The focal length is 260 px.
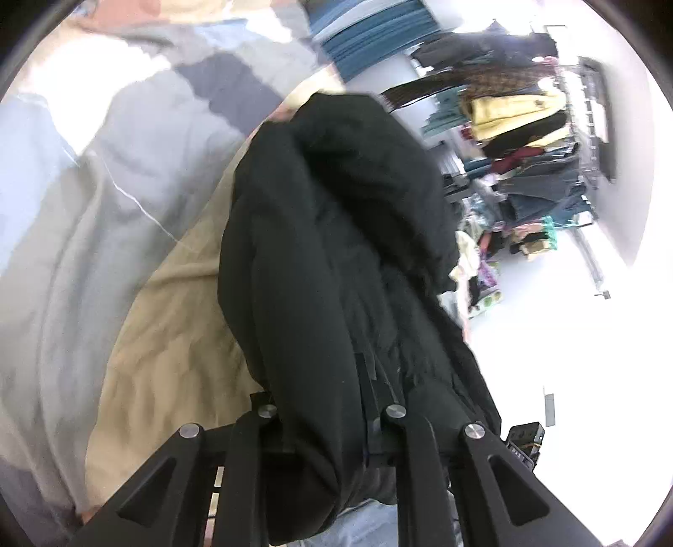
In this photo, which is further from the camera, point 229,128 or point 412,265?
point 412,265

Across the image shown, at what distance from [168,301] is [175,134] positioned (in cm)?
17.3

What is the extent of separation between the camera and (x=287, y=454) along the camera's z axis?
0.252 ft

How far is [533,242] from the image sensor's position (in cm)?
163.8

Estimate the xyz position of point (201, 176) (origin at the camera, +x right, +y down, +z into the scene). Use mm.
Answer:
(-135, -120, 221)

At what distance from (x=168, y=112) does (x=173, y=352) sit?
0.243m

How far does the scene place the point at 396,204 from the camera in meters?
0.308

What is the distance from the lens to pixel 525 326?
1.715 metres

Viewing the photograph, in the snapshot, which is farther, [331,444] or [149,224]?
[149,224]

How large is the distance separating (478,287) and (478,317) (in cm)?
26.6

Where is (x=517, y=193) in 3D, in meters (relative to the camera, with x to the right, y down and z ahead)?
(1.254, -0.685, 1.335)

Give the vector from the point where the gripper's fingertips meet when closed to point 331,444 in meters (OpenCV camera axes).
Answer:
(0.000, 0.019, -0.050)

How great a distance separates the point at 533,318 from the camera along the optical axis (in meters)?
1.693

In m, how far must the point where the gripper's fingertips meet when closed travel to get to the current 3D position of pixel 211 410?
0.127

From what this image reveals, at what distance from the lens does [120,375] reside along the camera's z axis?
5.10 inches

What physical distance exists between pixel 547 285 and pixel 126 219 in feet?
8.485

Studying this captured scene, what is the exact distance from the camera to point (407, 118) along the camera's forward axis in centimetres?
188.6

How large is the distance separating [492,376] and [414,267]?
1875mm

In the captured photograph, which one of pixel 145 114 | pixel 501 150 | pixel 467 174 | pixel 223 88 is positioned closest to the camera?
pixel 145 114

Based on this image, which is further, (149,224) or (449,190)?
(449,190)

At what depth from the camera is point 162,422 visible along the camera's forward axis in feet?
0.473

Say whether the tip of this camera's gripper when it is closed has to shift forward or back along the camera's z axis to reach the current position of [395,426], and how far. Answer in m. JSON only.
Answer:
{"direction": "back", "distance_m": 0.047}

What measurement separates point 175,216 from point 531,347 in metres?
2.290

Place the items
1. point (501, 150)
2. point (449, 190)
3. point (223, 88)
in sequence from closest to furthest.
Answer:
point (223, 88), point (501, 150), point (449, 190)

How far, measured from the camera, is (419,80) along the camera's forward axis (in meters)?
1.002

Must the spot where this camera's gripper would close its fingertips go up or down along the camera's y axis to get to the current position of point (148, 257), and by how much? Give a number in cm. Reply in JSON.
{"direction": "up", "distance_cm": 6.4}

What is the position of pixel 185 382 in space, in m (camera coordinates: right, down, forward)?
(-0.116, 0.069, 0.171)
